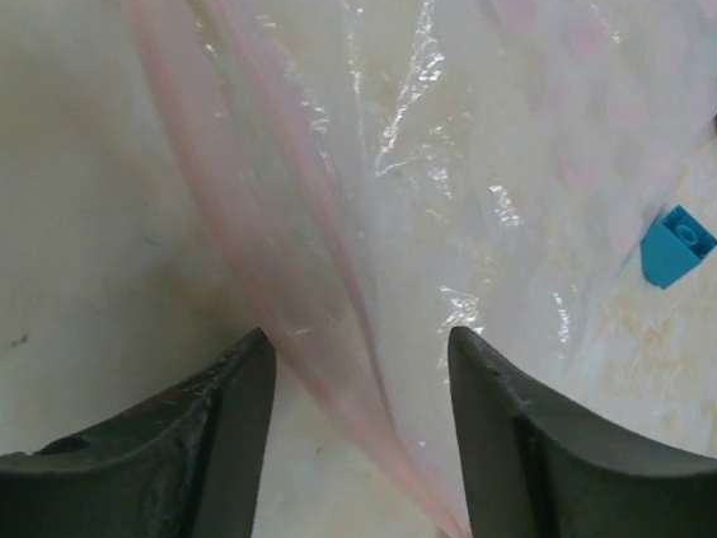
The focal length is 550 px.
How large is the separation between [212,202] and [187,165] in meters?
0.011

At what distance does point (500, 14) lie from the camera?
204 millimetres

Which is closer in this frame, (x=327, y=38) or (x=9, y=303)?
(x=9, y=303)

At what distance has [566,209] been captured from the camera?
0.251m

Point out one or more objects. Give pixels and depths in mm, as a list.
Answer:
- zip-top bag (497, 117): 210 mm

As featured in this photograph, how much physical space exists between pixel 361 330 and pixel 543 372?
11.8 cm

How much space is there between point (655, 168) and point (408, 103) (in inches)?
8.07

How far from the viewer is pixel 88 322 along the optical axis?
0.123 metres

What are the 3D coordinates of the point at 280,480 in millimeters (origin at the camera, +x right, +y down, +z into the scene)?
(-23, 62, 162)

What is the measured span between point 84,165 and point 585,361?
0.249 m

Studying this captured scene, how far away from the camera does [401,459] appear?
0.196 meters

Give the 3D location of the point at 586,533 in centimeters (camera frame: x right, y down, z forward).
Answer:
(2.4, 2.8, 5.7)

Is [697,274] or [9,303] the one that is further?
[697,274]

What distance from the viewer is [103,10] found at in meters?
0.118

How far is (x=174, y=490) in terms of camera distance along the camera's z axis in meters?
0.075

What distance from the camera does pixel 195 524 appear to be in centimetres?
8.3

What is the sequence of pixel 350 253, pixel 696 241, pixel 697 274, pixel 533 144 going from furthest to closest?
pixel 697 274 > pixel 696 241 > pixel 533 144 > pixel 350 253

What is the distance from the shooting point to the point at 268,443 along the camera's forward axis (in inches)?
6.22
